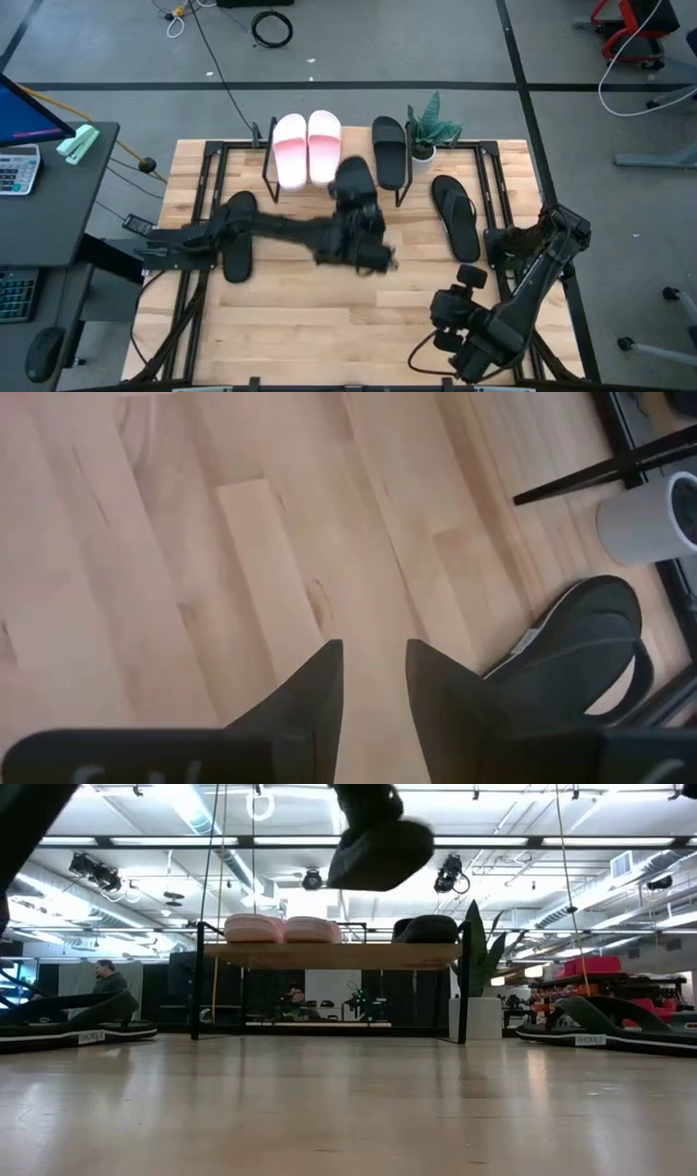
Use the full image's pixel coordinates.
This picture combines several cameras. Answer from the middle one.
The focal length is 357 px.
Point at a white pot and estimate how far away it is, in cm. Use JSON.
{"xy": [653, 522], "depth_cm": 38.6}
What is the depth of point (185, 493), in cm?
26.3
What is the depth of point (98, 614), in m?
0.23
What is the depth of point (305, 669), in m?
0.08
